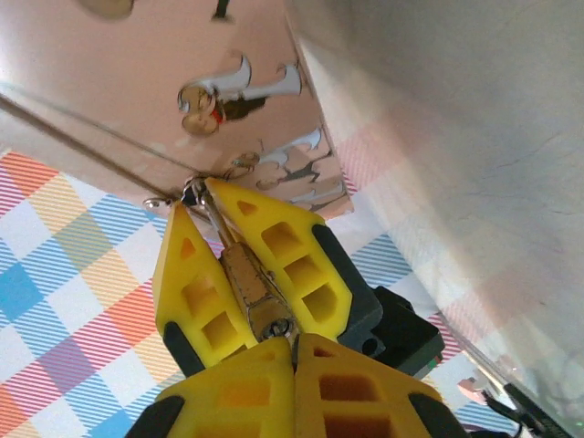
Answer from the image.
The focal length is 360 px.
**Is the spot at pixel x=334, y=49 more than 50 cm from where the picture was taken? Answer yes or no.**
no

